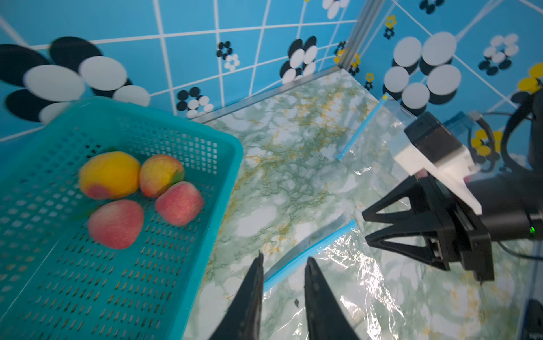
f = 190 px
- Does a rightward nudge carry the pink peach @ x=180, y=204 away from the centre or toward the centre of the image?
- toward the centre
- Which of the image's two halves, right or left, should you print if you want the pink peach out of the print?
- right
